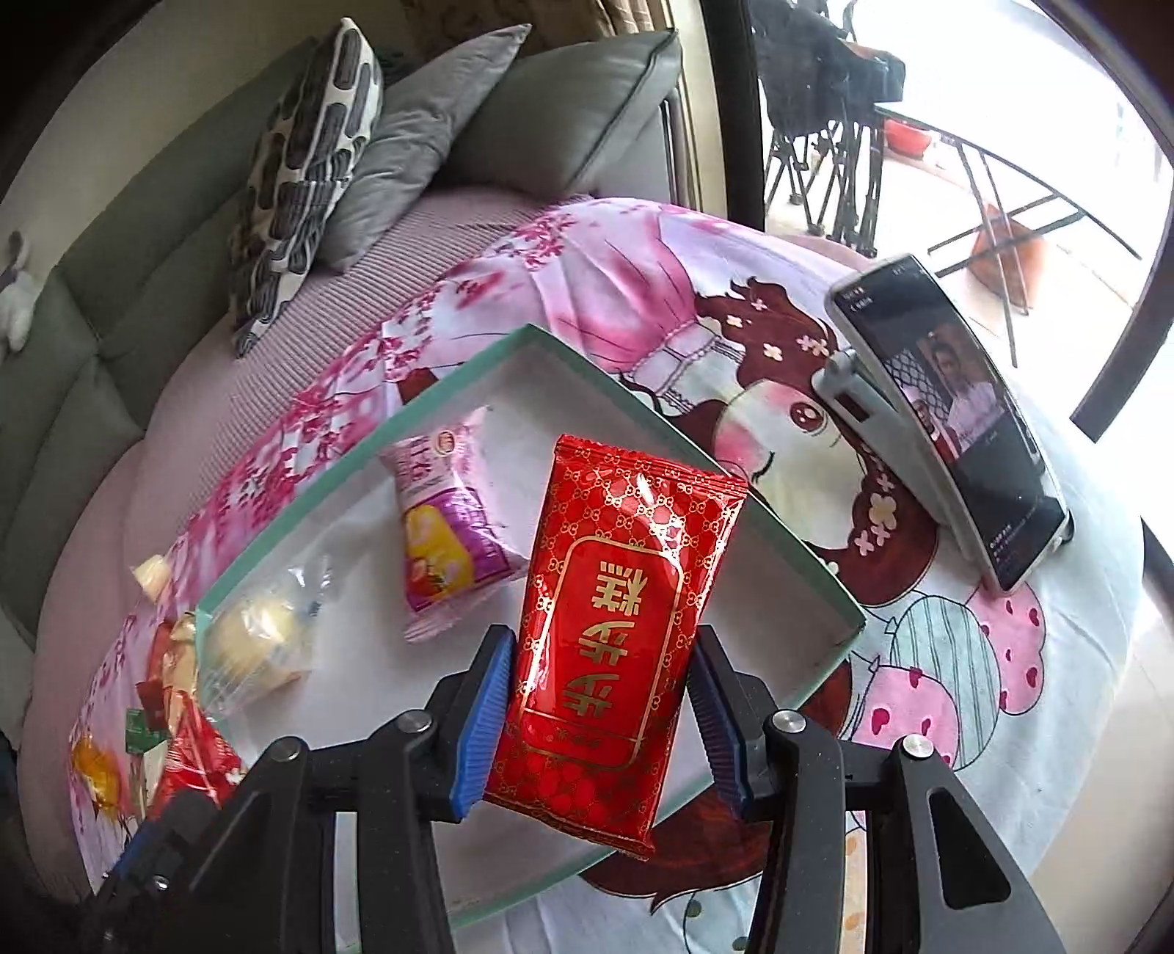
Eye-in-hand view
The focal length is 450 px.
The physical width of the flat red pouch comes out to 1.7 inches.
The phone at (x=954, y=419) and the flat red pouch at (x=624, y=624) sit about 6.7 inches from each other.
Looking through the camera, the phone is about 5.8 inches away.
